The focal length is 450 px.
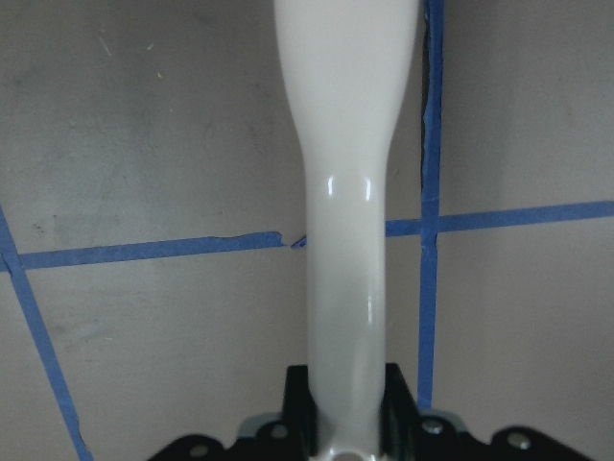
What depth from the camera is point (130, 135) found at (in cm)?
22.6

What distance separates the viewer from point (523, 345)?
0.936 feet

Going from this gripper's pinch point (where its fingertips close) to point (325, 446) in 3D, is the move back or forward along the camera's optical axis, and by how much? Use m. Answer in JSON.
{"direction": "back", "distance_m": 0.026}

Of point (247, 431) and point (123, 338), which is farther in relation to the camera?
point (123, 338)

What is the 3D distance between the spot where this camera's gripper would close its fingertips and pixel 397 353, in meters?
0.134

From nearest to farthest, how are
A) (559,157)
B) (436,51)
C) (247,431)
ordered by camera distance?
1. (247,431)
2. (436,51)
3. (559,157)

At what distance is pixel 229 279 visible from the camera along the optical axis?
0.260 metres

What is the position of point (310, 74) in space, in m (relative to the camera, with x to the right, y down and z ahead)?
(0.001, -0.044, 0.125)

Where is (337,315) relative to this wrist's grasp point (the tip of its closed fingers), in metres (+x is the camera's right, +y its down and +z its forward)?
(-0.004, -0.033, -0.028)

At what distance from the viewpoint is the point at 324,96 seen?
0.413ft

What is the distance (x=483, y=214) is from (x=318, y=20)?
0.165 metres

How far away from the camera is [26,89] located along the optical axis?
0.707ft

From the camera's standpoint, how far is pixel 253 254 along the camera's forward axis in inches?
10.02

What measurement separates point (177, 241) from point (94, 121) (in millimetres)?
74

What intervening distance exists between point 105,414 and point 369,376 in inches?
9.33

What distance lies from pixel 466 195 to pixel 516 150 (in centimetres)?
3.4

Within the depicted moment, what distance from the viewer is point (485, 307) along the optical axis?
27.3cm

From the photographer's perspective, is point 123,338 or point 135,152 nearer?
point 135,152

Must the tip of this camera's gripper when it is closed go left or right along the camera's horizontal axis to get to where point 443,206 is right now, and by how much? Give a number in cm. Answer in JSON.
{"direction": "right", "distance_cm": 6.2}

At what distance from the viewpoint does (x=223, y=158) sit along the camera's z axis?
0.232 metres

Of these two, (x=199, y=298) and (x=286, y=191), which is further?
(x=199, y=298)

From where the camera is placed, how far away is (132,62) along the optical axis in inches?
8.36

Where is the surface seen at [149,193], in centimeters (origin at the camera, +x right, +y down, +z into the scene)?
(-8.5, -2.1, 23.8)

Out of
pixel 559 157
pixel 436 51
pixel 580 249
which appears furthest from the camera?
pixel 580 249

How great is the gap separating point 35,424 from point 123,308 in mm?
118

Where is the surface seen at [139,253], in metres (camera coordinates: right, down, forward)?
(-0.095, 0.012, 0.252)

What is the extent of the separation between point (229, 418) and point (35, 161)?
0.198m
